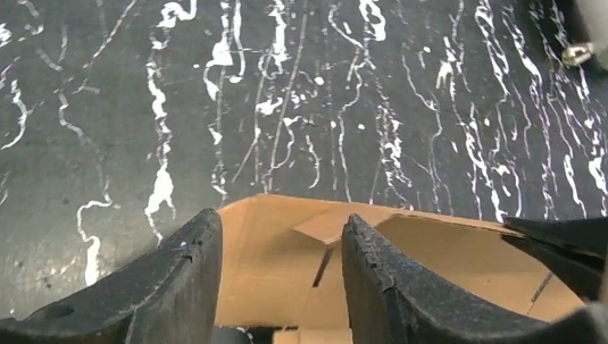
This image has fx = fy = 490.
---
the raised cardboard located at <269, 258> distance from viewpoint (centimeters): 26.9
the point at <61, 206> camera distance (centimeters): 26.1
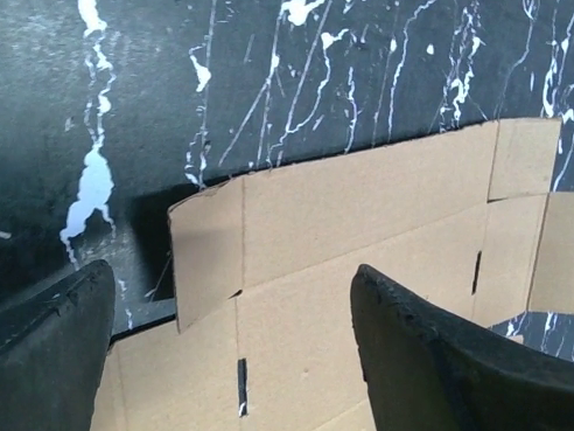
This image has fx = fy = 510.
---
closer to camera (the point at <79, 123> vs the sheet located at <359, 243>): point at <79, 123>
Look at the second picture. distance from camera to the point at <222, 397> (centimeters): 20.8
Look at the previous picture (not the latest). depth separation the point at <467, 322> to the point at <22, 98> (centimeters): 19.6
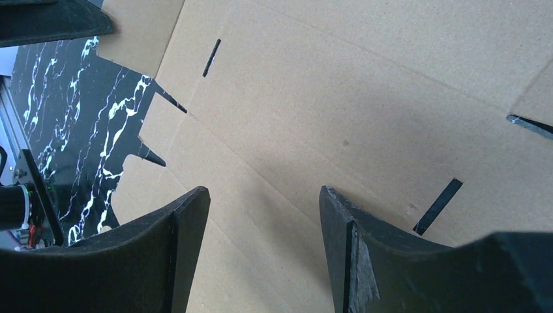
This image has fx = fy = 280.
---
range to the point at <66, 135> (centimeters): 36.0
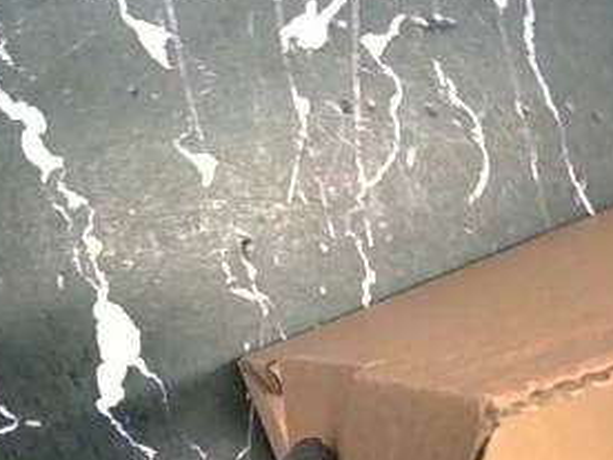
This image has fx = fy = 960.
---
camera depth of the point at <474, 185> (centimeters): 27.2
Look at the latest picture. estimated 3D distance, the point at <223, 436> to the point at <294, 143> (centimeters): 8.0
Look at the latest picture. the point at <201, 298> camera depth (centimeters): 25.4
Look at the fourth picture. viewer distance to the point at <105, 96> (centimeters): 25.3
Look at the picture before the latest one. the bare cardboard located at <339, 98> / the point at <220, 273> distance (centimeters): 14.2
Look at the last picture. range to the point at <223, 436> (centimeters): 25.2
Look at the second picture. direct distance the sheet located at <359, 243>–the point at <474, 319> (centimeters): 14.2
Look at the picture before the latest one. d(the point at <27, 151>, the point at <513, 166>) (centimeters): 58.8
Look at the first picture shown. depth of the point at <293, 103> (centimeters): 36.1
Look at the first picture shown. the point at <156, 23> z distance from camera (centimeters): 32.2
